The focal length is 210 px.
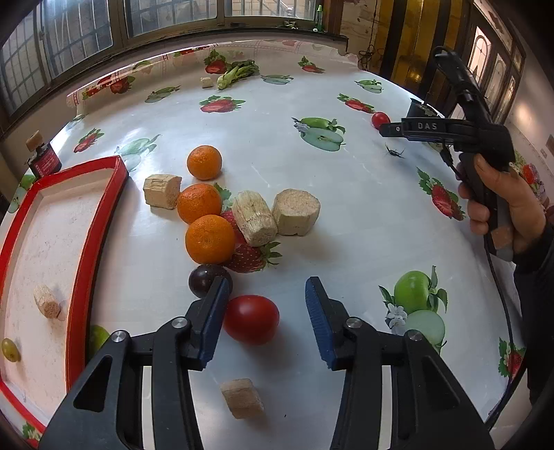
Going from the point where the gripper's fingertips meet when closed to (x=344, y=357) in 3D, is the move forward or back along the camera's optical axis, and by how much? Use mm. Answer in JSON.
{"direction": "back", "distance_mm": 67}

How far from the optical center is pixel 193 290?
0.13 metres

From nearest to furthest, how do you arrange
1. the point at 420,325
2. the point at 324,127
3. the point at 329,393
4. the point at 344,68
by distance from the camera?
the point at 329,393
the point at 420,325
the point at 324,127
the point at 344,68

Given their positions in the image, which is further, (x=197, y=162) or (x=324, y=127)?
(x=324, y=127)

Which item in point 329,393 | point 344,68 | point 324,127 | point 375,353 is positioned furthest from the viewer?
point 344,68

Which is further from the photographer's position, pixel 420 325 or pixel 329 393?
pixel 420 325

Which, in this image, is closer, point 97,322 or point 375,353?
point 375,353

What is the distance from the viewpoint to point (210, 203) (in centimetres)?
15.6

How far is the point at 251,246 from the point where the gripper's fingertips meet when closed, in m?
0.04

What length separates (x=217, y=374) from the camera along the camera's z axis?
0.11 metres

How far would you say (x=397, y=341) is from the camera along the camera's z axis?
0.216 feet

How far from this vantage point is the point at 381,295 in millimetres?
142

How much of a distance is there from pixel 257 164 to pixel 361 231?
0.410 feet

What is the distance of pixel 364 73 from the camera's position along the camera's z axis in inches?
19.35

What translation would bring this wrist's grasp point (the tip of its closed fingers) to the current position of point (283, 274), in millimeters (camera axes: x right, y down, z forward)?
(13, 0, 22)

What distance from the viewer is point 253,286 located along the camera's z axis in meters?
0.15

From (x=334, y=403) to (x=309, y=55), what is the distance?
0.74m

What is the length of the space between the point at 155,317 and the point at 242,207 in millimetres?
104

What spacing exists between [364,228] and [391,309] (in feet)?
0.25

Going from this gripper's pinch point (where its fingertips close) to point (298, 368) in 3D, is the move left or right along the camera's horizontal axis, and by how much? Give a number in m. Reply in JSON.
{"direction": "right", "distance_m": 0.021}

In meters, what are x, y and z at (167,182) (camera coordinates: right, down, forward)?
(-0.085, -0.038, 0.168)

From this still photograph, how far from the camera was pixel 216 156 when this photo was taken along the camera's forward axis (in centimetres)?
19.3

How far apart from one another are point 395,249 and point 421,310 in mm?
61

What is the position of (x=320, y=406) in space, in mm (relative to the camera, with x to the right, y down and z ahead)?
(35, 115, 98)

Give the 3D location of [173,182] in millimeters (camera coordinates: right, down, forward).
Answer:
(-83, -40, 176)

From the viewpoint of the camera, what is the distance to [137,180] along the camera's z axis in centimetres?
20.6

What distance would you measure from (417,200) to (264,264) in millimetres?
194
